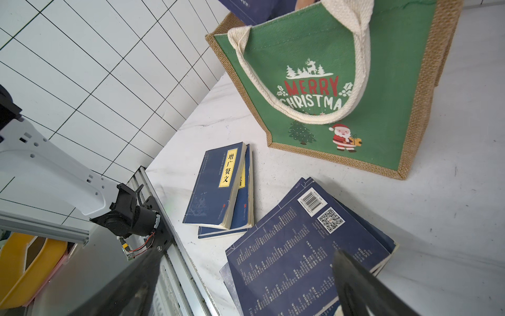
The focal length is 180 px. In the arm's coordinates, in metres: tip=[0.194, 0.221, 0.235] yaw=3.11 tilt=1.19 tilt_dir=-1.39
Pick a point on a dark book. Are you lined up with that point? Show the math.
Dark book: at (209, 212)
Where the gripper would land if lowered vertically: (312, 287)
Offset right in the image ≈ -0.182 m
Offset up in the image ≈ 0.127 m
Image right, in the arm's axes = (cos(yaw), sin(yaw)) = (cos(3.11), sin(3.11)) = (-1.000, 0.032)
Image up, in the arm's axes = (-sin(yaw), cos(yaw)) = (-0.032, -1.000)
Move = offset right · image right + offset up · image up = -0.182 · (-1.000, 0.032) + 0.127 · (-0.032, -1.000) = (0.178, -0.133) m
Target = tip + move = (0.194, 0.221) + (0.178, -0.133) = (0.372, 0.088) m
Length of the move = √(0.178² + (-0.133)²) = 0.222 m
Lined up (within 0.02 m)? 0.222 ≥ 0.02, so no
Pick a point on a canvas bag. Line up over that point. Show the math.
Canvas bag: at (369, 131)
Where the gripper would land if lowered vertically: (312, 287)
Offset right in the image ≈ 0.120 m
Offset up in the image ≈ 0.159 m
Image right, in the arm's axes = (cos(yaw), sin(yaw)) = (cos(3.11), sin(3.11)) = (-1.000, 0.032)
Image up, in the arm's axes = (-sin(yaw), cos(yaw)) = (-0.032, -1.000)
Move = offset right · image right + offset up · image up = 0.120 · (-1.000, 0.032) + 0.159 · (-0.032, -1.000) = (-0.125, -0.155) m
Target = tip + move = (0.194, 0.221) + (-0.125, -0.155) = (0.069, 0.066) m
Length of the move = √((-0.125)² + (-0.155)²) = 0.199 m
Lined up already (within 0.02 m)? 0.199 ≥ 0.02, so no
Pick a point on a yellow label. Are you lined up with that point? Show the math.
Yellow label: at (232, 153)
Where the gripper would land if lowered vertically: (312, 287)
Offset right in the image ≈ -0.132 m
Offset up in the image ≈ 0.254 m
Image right, in the arm's axes = (cos(yaw), sin(yaw)) = (cos(3.11), sin(3.11)) = (-1.000, 0.032)
Image up, in the arm's axes = (-sin(yaw), cos(yaw)) = (-0.032, -1.000)
Move = offset right · image right + offset up · image up = -0.132 · (-1.000, 0.032) + 0.254 · (-0.032, -1.000) = (0.124, -0.258) m
Target = tip + move = (0.194, 0.221) + (0.124, -0.258) = (0.318, -0.037) m
Length of the move = √(0.124² + (-0.258)²) = 0.286 m
Lined up (within 0.02 m)? 0.286 ≥ 0.02, so no
